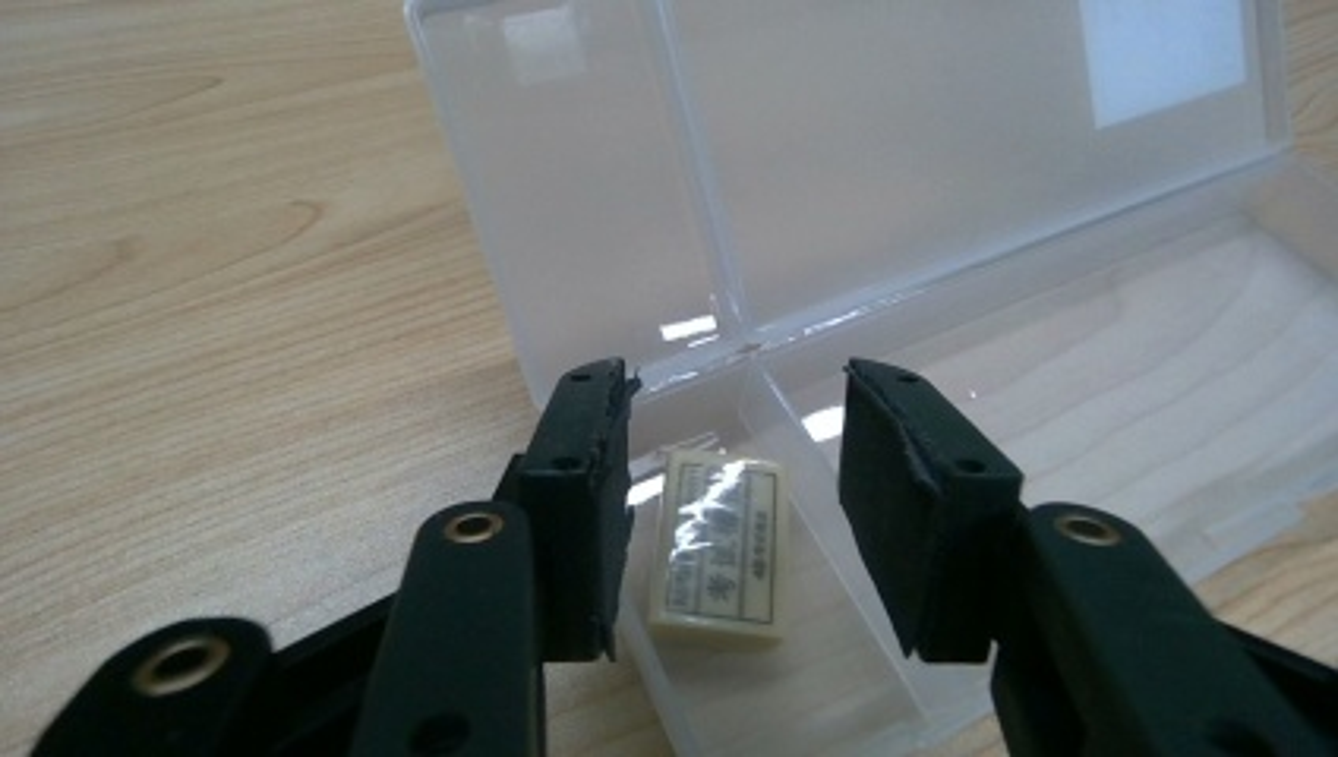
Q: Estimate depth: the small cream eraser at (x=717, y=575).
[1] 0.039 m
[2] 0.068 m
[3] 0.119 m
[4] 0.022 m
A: 3
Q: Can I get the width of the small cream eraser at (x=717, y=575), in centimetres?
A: 2.3 cm.
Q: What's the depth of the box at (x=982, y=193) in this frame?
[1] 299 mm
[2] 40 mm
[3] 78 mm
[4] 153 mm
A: 4
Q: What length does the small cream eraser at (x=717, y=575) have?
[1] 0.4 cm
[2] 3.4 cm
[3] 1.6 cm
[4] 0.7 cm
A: 2
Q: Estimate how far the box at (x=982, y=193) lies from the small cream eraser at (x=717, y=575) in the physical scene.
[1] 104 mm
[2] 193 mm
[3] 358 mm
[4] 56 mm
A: 1
